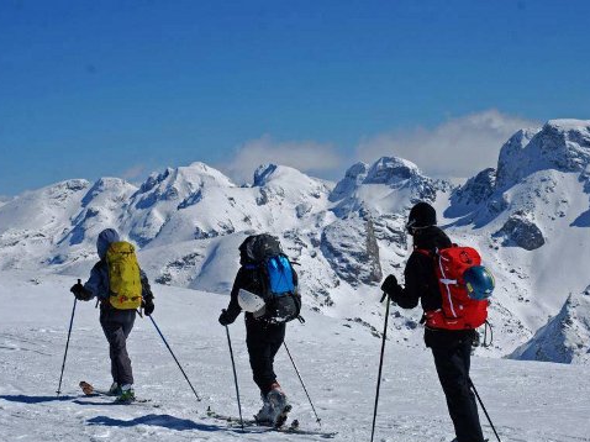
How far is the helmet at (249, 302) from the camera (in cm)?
904.7
